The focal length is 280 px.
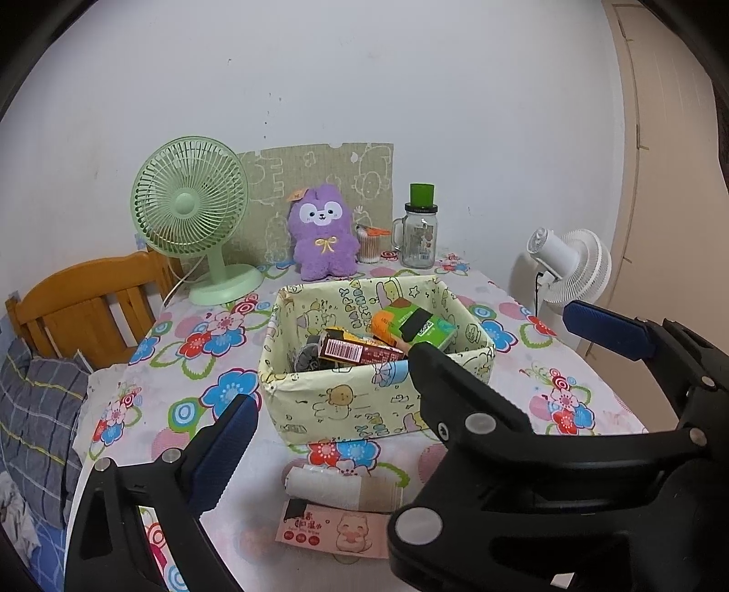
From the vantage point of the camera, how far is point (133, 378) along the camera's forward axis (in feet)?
1.01

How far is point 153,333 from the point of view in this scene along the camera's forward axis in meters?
0.41

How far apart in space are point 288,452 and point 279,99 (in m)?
0.67

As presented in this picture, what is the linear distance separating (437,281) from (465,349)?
0.337 feet

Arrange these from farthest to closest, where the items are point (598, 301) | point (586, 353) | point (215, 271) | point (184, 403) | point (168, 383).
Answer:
point (586, 353)
point (598, 301)
point (215, 271)
point (168, 383)
point (184, 403)

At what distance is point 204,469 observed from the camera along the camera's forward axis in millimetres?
65

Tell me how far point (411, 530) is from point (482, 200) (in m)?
0.83

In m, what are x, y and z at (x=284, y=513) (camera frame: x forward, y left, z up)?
(0.183, 0.068, -0.161)

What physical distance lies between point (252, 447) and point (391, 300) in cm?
23.0

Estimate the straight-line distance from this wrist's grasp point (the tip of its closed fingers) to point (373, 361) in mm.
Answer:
111

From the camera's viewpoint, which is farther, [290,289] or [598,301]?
[598,301]

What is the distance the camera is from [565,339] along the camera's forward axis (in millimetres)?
1135

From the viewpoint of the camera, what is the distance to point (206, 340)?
39.2cm

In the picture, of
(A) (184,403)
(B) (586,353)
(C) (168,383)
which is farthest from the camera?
(B) (586,353)

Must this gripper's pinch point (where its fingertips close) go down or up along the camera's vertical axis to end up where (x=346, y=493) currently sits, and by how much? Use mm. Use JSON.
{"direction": "down", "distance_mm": 105}

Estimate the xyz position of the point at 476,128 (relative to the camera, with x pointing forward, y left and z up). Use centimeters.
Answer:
(58.7, -29.4, 51.2)

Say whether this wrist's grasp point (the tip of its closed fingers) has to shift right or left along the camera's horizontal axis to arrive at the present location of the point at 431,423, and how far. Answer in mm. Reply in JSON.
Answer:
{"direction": "right", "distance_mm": 19}

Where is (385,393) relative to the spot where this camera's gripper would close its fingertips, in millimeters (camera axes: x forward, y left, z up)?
(84, -15, -24)

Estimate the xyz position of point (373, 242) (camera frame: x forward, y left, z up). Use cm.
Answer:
(61.6, -1.5, 17.0)

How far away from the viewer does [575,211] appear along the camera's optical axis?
783 millimetres

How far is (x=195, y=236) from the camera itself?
0.39 m

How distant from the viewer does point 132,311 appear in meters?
0.58

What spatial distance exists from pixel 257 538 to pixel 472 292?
20.21 inches

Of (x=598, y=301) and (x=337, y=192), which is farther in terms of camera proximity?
(x=598, y=301)

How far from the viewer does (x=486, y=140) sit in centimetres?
60.9

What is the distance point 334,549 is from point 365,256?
0.57 meters

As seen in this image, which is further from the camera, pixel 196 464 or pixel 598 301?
pixel 598 301
